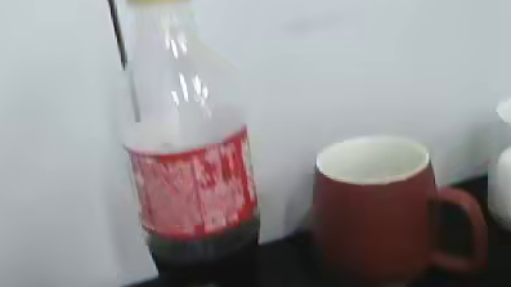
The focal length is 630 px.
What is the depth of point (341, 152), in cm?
44.5
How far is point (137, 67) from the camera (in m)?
0.293
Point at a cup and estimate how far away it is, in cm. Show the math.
Pixel: (377, 197)
Edges: (314, 218), (473, 198)
Size in the image = √((473 - 314)² + (218 - 198)²) = 160 px
Real size ≈ 10.1 cm
Depth = focal length × real size / size in the image = 630 × 10.1 / 160 = 39.8 cm
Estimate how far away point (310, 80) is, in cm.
46.9
